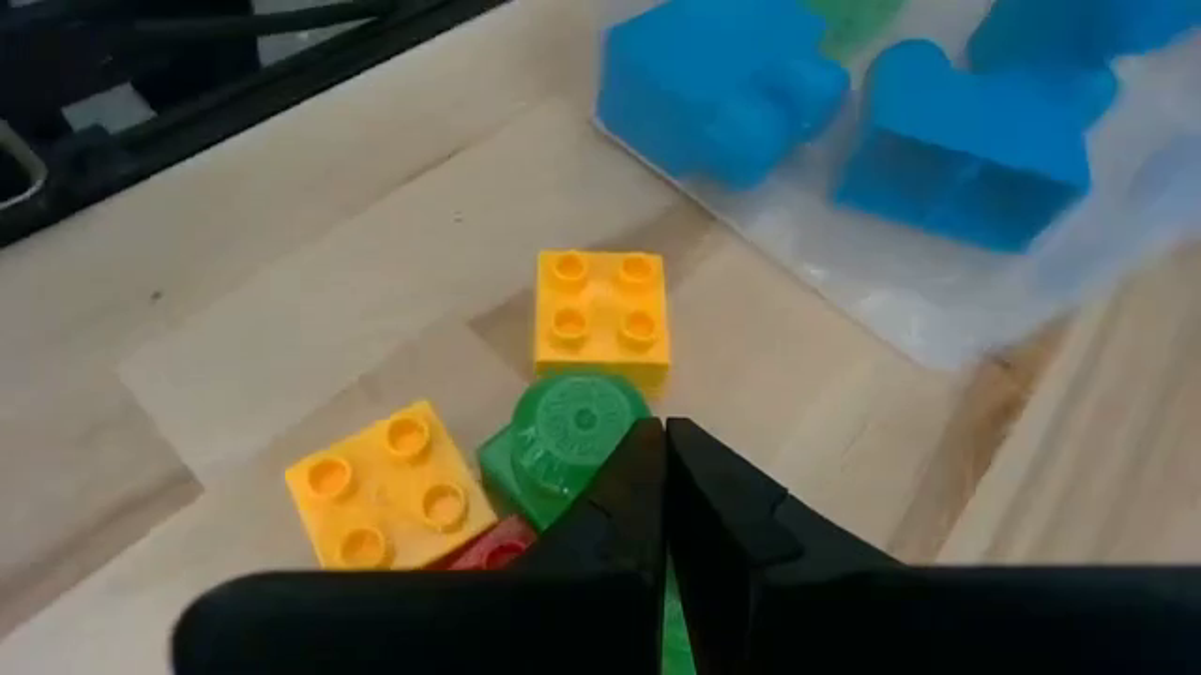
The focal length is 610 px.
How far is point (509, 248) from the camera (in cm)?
17.3
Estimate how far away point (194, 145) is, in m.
0.18
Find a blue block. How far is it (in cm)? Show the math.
Location: (723, 92)
Opposite edges: (599, 94), (845, 94)
Size in pixels = 845 - 599 = 246 px
Real size ≈ 7.5 cm
Distance = focal length * real size / size in pixels = 610 * 7.5 / 246 = 18.6 cm
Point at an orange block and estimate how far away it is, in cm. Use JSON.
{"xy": [385, 490], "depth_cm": 11.6}
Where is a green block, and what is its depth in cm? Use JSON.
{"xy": [545, 456], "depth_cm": 11.3}
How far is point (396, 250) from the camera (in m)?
0.17
